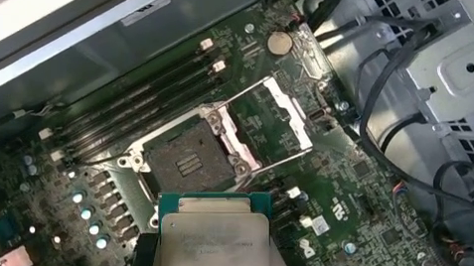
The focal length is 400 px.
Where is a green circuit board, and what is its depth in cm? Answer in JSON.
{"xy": [349, 233], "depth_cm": 31.7}
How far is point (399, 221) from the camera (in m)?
0.312
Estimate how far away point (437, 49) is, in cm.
24.5
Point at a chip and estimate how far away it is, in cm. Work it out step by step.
Pixel: (190, 163)
Edges: (155, 183), (221, 147)
Apparent size = √((221 - 155)² + (183 - 147)²) = 75 px
Real size ≈ 6.1 cm
Distance = focal length · real size / apparent size = 400 · 6.1 / 75 = 32.5 cm
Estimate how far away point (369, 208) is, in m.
0.311
